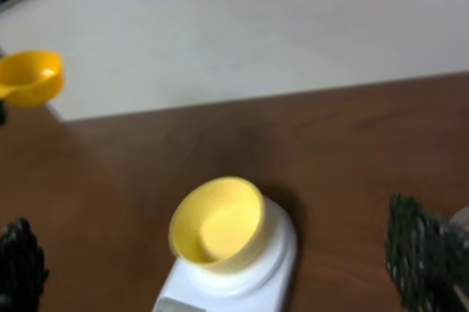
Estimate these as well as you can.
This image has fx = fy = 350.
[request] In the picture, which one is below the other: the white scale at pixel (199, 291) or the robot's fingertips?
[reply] the white scale at pixel (199, 291)
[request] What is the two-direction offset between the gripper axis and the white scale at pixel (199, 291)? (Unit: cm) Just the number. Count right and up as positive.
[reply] (-0.2, -29.0)
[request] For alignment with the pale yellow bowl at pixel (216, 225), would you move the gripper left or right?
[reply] right
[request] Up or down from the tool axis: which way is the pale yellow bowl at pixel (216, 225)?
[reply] down
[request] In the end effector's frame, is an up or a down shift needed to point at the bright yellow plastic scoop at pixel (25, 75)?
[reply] down
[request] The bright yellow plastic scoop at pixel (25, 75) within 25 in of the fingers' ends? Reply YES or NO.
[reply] YES
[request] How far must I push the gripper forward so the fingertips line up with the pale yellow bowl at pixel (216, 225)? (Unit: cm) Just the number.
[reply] 28.4
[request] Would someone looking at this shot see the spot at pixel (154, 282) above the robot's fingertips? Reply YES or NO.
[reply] NO
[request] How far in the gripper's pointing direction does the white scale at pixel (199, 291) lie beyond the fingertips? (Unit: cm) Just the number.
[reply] 21.9
